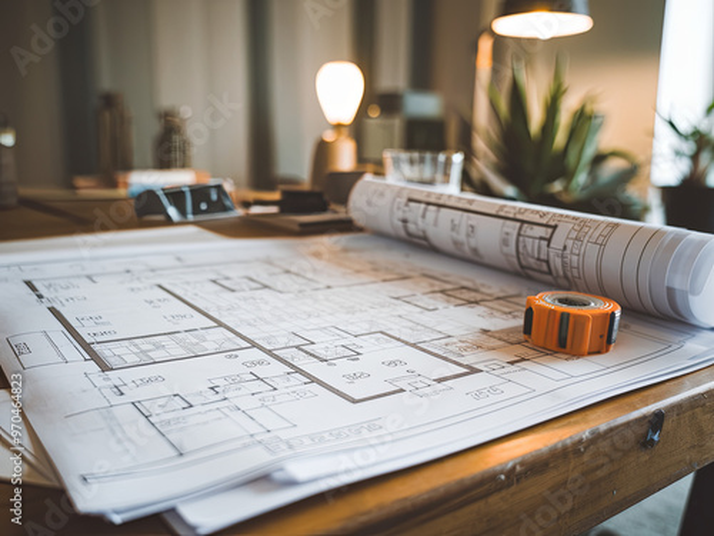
the desk accessory seen at [186, 203] further than 70 cm from cam
Yes
farther from camera: the spot at [42, 96] or the orange tape measure?
Looks like the spot at [42, 96].
farther from camera: the spot at [110, 439] or the potted plant seen at [559, 153]?
That would be the potted plant seen at [559, 153].
At what distance from the camera does the table lamp seen at [339, 116] appear?
Depth: 162 cm.
For this image, determine the depth of the glass bowl.
129 cm or so.
Estimate the distance from the camera to the spot at [19, 369].
I'd say 76 cm.
Work out how far the spot at [534, 247] is from the camera's viewpoint.
The camera is 93 cm from the spot at [534, 247].
